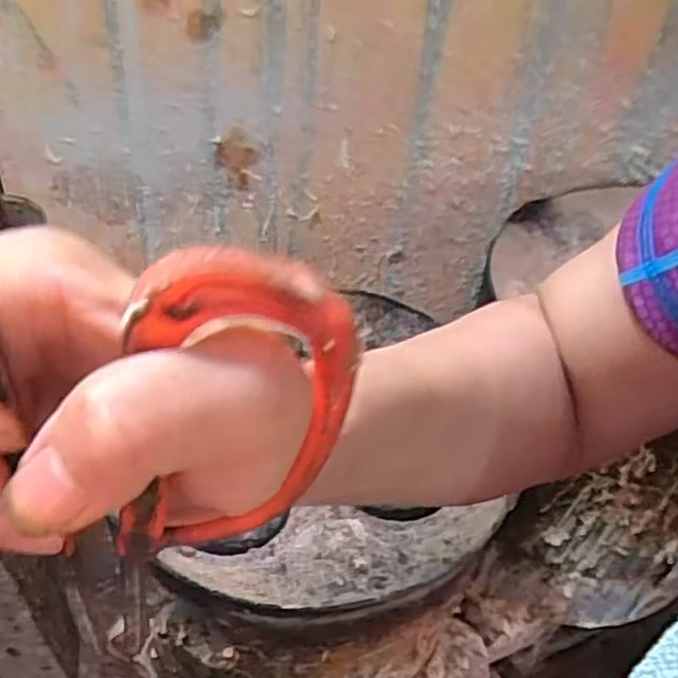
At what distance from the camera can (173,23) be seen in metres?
0.88

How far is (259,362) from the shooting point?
14.4 centimetres

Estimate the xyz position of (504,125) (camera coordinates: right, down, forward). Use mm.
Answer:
(191, -245, 1072)

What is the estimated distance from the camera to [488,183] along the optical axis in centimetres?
112.5

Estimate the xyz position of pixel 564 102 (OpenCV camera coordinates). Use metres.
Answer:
(0.261, -0.269, 1.081)

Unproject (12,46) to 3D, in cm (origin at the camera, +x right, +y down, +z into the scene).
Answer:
(-34.5, -29.3, 82.9)

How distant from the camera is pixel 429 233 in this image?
3.781ft

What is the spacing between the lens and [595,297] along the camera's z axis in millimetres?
345

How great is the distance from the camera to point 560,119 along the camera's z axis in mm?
1097

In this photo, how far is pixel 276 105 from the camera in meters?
0.96

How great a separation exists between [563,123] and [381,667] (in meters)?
0.74

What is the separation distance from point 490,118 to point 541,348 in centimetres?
77.1

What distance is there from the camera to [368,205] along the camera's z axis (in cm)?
110.3

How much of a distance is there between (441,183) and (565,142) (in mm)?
161

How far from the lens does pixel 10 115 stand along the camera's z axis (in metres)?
0.86

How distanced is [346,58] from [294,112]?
7.7 centimetres

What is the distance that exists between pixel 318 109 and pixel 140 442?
89.1 centimetres

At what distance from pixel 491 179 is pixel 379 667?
0.69m
